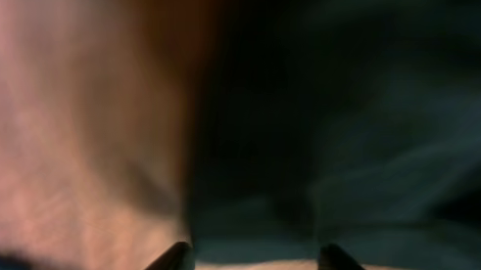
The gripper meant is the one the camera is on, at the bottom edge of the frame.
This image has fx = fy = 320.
How far in front of the end effector tip, along its axis, is the black garment seen at (385, 138)? A rough figure will do.
Answer: 9 mm
Say the move that gets the fingers lined up with the black garment seen at (385, 138). A rough figure will do.
Answer: 36 mm right; 36 mm up
